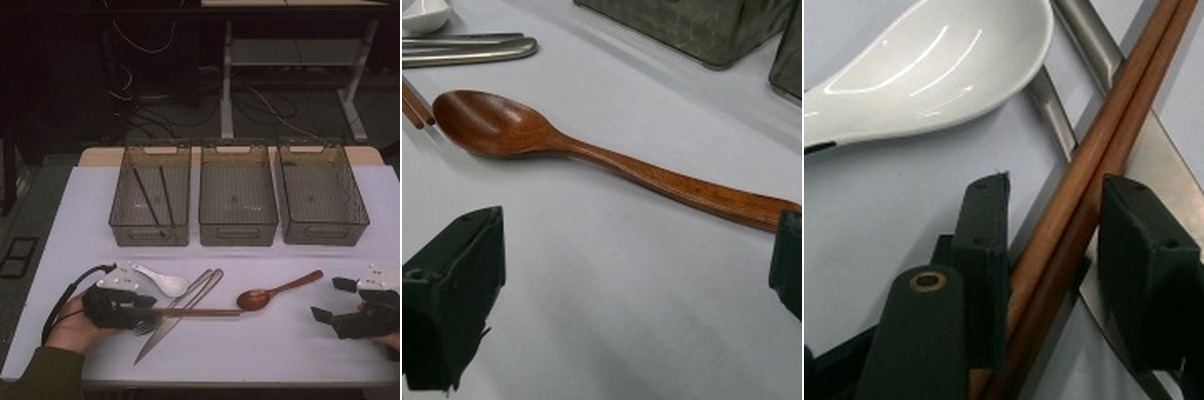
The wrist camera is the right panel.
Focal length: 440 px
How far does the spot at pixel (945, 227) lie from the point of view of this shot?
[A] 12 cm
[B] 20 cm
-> [A] 12 cm
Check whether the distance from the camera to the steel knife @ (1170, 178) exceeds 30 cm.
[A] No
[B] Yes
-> [A] No
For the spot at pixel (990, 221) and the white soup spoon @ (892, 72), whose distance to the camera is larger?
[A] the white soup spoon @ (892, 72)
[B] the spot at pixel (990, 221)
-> [A] the white soup spoon @ (892, 72)
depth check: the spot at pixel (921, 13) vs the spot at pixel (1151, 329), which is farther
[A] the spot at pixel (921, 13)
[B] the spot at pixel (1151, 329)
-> [A] the spot at pixel (921, 13)
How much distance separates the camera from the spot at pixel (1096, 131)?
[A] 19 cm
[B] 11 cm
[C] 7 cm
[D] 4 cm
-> [B] 11 cm
